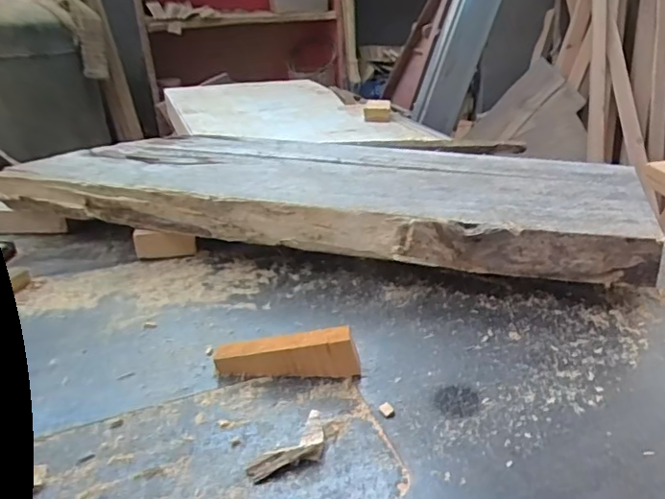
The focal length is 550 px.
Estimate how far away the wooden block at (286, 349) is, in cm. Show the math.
Opposite edges: (215, 370), (357, 350)
Physical span ≈ 10.3 cm
Span in pixels = sqrt((357 - 215)^2 + (370 - 350)^2) = 143 px
Depth = focal length * physical span / span in pixels = 550 * 10.3 / 143 = 39.6 cm
